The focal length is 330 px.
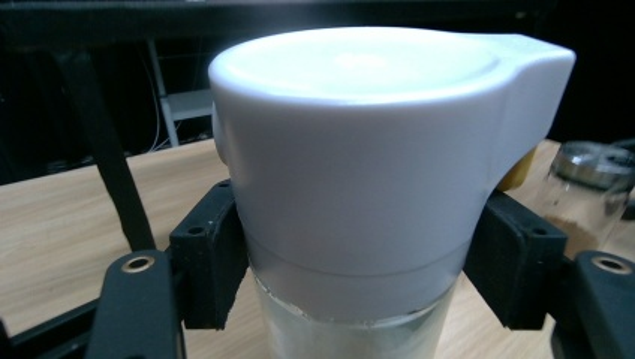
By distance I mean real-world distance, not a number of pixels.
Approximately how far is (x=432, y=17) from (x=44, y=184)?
1.672 ft

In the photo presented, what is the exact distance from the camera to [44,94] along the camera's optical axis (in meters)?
1.639

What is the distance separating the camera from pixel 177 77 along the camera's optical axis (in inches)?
71.51

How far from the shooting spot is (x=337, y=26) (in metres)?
0.223

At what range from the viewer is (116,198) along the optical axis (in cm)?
18.4

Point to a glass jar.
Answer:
[592,183]

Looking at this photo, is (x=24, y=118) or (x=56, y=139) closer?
(x=24, y=118)

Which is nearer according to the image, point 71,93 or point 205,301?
point 205,301

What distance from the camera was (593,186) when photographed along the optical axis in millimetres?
248

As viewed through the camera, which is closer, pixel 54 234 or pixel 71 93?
pixel 71 93

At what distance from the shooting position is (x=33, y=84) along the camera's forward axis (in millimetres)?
1599

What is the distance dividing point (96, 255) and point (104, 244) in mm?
15

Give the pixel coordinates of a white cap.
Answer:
(367, 150)

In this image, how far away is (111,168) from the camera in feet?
0.579

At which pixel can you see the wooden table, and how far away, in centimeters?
[66, 225], 35.8 centimeters

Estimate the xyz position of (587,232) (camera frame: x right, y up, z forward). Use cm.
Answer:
(22.4, -4.4, 26.5)

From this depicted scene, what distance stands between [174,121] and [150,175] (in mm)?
1530

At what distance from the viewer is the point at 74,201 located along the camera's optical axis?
398 mm

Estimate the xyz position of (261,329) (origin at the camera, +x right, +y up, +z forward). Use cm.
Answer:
(-4.2, -11.5, 24.6)

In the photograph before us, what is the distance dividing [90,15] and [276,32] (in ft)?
0.317
